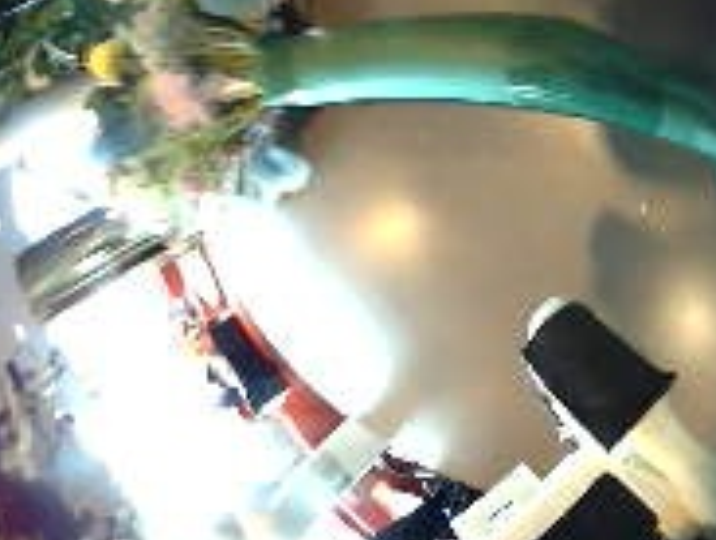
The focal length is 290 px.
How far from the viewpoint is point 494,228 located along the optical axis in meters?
0.143

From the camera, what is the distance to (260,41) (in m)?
0.134

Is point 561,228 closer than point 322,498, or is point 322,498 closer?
point 561,228

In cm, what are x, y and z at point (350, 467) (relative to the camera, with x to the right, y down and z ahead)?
(-2.4, 34.4, 45.3)

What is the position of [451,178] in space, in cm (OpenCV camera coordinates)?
(4.9, -5.0, 14.9)

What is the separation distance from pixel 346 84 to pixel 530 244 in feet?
0.380

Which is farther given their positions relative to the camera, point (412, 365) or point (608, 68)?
point (412, 365)

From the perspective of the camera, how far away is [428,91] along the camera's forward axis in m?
0.103

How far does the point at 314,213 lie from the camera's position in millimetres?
252

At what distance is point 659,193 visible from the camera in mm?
78

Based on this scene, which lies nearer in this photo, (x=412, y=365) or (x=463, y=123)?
(x=463, y=123)

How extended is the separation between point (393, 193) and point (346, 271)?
9.4 cm

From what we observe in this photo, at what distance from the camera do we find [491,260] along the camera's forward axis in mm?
153

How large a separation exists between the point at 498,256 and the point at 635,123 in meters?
0.095

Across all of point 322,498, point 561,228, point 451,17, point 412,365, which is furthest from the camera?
point 322,498

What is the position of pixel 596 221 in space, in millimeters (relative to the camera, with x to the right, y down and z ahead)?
(104, -23, 103)

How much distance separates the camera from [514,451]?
0.667ft

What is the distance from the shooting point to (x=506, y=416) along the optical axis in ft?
0.632

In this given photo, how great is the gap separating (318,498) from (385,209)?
1.579 feet

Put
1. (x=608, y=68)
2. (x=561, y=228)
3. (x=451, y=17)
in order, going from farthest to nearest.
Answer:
(x=561, y=228)
(x=451, y=17)
(x=608, y=68)

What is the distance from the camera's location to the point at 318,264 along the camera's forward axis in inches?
11.16

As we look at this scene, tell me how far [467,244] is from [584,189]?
0.232 feet

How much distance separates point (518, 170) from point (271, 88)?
0.129m
